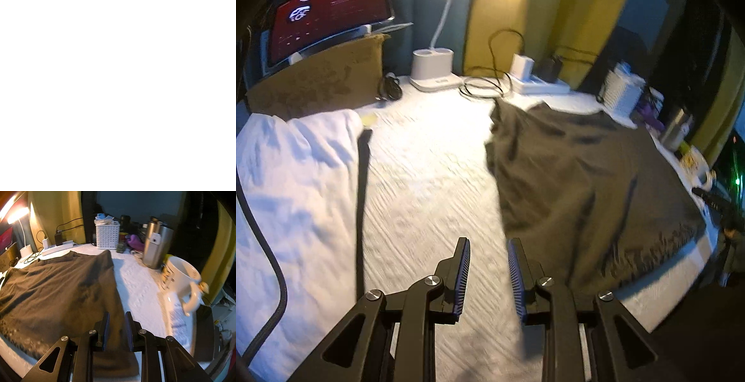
how far is the spot at pixel 134,358 from the white basket at pixel 107,235 in real life
Report lengths in inches. -> 15.7 inches.
how far is the steel tumbler at pixel 156,245 from the white mug at pixel 183,280 in real life
Report lengths in inches. -> 4.8 inches.
how far is the spot at pixel 165,286 from the tube at pixel 178,323 in real life
Report lengths in inches. -> 3.7 inches.
how far is the spot at pixel 172,319 from the spot at pixel 168,298 in real life
Report lengths in inches. -> 1.8 inches.
how far is the spot at pixel 61,293 from the spot at pixel 71,331 in real life
Report lengths in inches. -> 3.8 inches.
How far back is the white basket at pixel 107,235 relative to the steel tumbler at pixel 156,245, as seen by the camera? Report lengths in inches. -> 4.4 inches.
